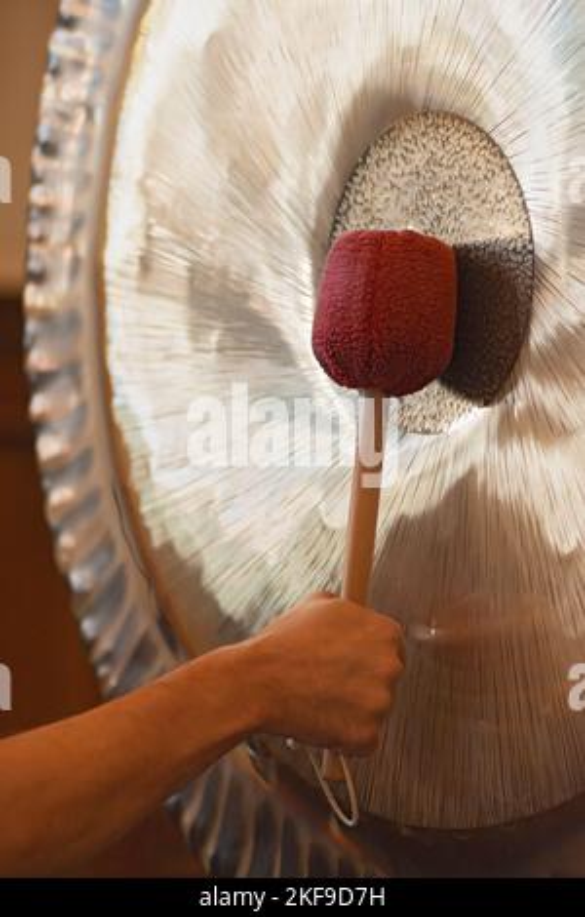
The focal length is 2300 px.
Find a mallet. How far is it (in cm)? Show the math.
Pixel: (383, 359)
Opposite edges: (348, 822), (394, 237)
Size in pixels = √((394 − 348)² + (822 − 237)²) = 587 px
Physical size ≈ 38.3 cm
Distance from the camera = focal length × physical size / size in pixels = 2300 × 38.3 / 587 = 150.1 cm
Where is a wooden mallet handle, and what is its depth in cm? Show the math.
Pixel: (361, 521)
Opposite edges: (334, 779), (377, 393)
Size in pixels = √((377 − 334)² + (779 − 393)²) = 388 px
Physical size ≈ 26.5 cm
Distance from the camera = focal length × physical size / size in pixels = 2300 × 26.5 / 388 = 157.1 cm
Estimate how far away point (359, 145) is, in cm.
162.2
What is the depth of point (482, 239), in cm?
149.4
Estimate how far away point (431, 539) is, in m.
1.560
